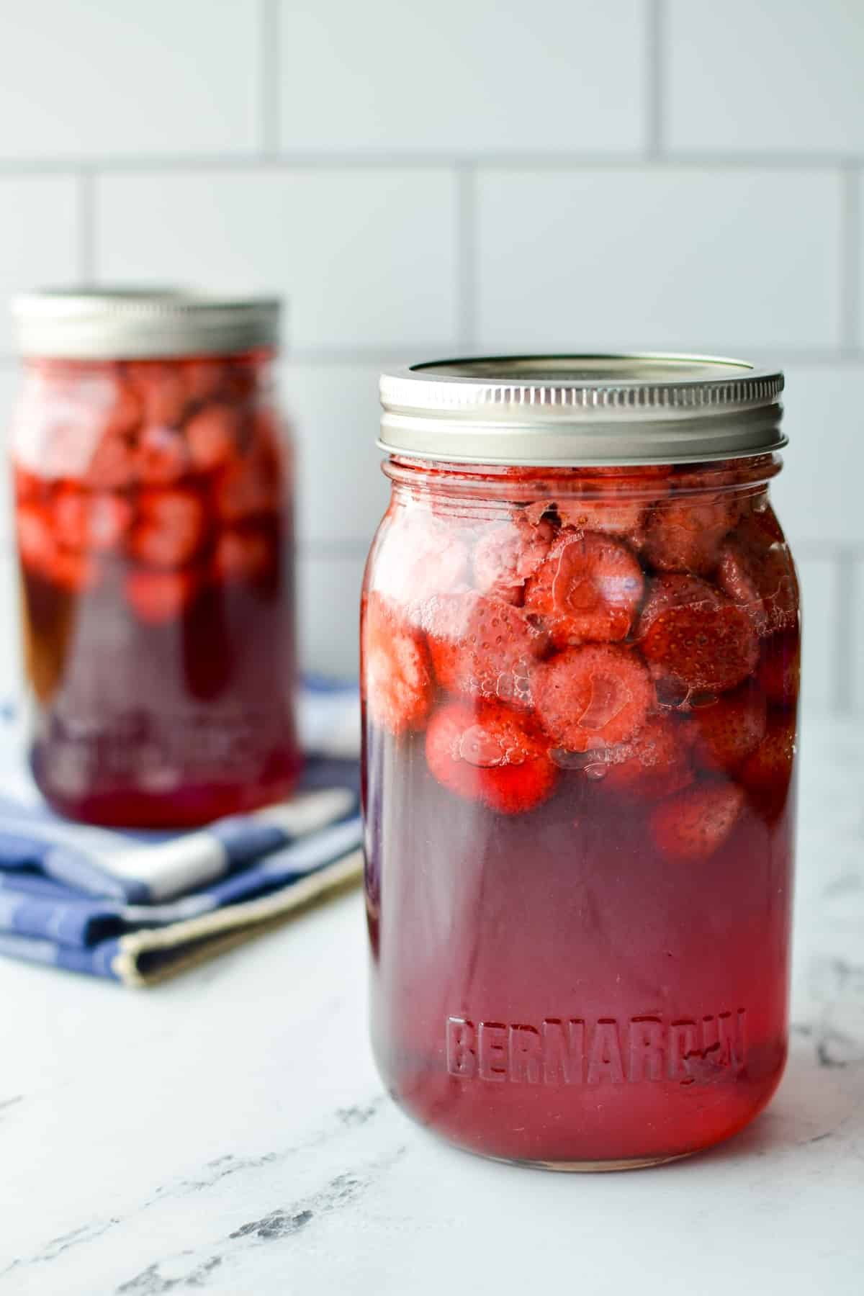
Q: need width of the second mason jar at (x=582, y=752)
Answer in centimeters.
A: 9.6 cm
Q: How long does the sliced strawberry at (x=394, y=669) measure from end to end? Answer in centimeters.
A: 3.3 cm
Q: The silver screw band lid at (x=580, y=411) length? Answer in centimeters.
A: 8.7 cm
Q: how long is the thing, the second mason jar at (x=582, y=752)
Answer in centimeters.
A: 18.4 cm
